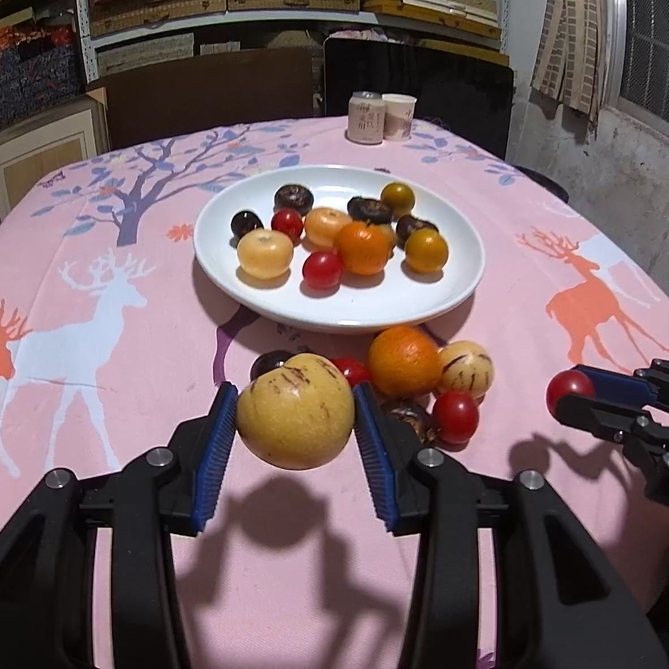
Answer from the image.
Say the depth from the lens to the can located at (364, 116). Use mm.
approx. 526 mm

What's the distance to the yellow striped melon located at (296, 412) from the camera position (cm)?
approx. 10.0 cm

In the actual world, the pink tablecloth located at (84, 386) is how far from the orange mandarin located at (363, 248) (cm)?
approx. 22.9 cm

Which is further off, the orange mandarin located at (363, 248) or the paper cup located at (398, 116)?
the paper cup

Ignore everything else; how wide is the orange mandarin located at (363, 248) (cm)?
approx. 4.5 cm

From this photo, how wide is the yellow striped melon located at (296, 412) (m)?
approx. 0.039 m

